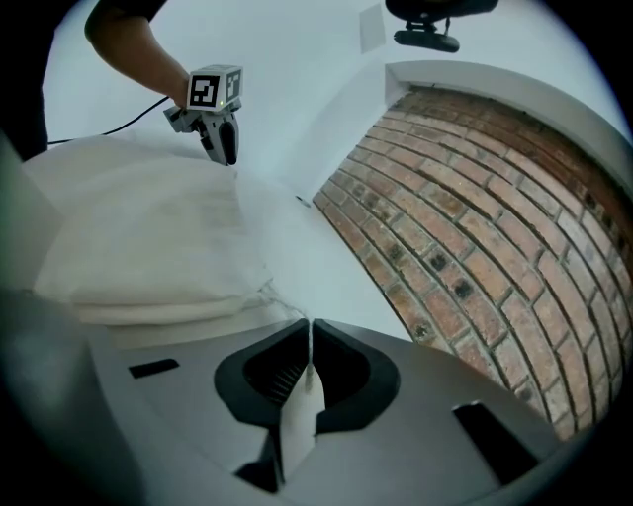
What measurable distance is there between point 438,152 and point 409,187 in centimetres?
14.0

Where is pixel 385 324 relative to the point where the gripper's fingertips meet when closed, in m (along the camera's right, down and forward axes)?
(0.142, 0.092, 0.148)

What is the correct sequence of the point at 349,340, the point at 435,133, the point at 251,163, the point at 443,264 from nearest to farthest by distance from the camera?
the point at 349,340, the point at 443,264, the point at 435,133, the point at 251,163

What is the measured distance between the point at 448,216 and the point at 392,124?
1.395ft

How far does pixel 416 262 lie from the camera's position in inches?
11.97

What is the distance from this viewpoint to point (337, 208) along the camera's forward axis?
0.517 metres

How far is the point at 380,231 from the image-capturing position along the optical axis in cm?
38.7

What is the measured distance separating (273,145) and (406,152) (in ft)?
1.456

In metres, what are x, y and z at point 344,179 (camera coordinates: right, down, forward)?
(0.113, -0.264, 0.526)

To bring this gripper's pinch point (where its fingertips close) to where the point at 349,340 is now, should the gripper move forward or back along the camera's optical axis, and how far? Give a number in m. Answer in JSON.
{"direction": "back", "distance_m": 0.032}

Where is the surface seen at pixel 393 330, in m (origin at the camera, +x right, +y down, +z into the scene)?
(0.155, 0.160, 0.255)

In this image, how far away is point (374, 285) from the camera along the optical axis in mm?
354

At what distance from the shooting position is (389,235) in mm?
367

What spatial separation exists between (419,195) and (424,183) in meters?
0.038

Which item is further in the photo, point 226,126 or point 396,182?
point 396,182

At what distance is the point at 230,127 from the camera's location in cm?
23.6

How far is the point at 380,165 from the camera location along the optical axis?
43.0 centimetres

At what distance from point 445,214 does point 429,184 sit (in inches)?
3.75

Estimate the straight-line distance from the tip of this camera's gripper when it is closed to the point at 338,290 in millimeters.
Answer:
143

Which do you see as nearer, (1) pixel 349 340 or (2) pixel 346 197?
(1) pixel 349 340

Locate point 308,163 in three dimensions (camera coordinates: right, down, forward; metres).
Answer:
(-0.026, -0.335, 0.535)

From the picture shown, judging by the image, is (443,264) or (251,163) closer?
(443,264)

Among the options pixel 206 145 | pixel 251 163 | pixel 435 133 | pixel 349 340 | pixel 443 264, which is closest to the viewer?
pixel 349 340

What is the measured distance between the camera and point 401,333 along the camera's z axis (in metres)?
0.261

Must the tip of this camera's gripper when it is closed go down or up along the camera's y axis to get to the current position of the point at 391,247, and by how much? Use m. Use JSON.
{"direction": "up", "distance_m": 0.058}

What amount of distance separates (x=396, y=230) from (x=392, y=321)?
0.220 metres

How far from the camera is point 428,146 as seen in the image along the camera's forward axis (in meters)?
0.323
